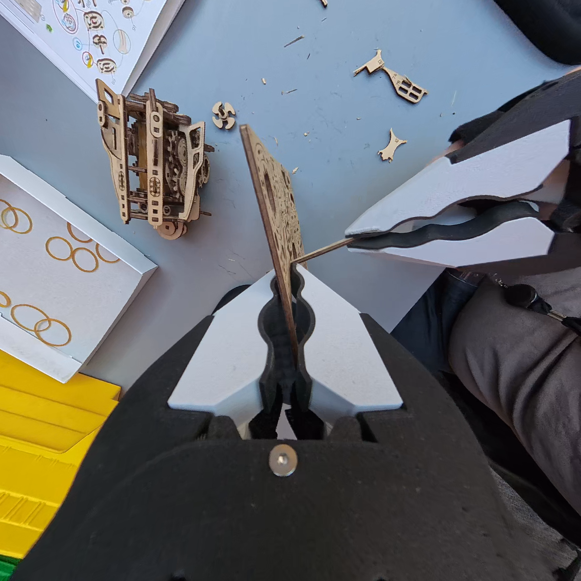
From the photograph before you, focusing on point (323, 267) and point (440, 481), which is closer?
point (440, 481)

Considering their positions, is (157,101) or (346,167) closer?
(157,101)

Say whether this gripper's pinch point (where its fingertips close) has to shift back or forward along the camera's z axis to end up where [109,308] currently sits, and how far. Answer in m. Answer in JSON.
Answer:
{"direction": "forward", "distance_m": 0.143}

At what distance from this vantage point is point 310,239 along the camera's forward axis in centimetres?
27.1

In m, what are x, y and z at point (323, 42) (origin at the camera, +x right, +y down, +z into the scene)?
(0.029, -0.216, 0.212)

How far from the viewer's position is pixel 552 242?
0.413 ft

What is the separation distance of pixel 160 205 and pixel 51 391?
27.9 cm

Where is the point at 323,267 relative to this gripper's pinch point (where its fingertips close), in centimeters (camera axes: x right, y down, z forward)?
(3.9, -1.2, 12.9)

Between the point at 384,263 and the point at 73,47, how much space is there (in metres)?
0.35

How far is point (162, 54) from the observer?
214 mm

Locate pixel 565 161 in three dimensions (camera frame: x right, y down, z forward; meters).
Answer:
(0.133, -0.062, 0.118)

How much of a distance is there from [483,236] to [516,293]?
285mm

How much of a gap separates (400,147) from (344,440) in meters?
0.27

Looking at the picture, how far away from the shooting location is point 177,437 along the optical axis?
0.189 ft

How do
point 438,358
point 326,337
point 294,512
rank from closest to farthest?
point 294,512 → point 326,337 → point 438,358

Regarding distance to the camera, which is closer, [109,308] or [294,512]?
[294,512]

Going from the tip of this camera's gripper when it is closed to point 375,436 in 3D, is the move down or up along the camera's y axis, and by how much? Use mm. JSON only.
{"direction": "down", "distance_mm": 49}

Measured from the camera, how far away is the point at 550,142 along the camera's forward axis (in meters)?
0.10

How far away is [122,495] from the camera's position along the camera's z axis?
0.05m

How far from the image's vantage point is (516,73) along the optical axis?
0.22 metres

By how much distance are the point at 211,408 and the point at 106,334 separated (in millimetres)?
298

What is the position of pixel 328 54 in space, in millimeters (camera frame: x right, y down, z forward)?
(33, -208, 215)

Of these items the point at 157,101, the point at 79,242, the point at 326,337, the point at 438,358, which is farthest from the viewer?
the point at 438,358

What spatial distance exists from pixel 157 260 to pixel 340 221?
8.24 inches

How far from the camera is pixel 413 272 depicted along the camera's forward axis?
0.934ft

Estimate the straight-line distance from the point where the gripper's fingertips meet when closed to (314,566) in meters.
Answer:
0.13

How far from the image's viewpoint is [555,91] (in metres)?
0.10
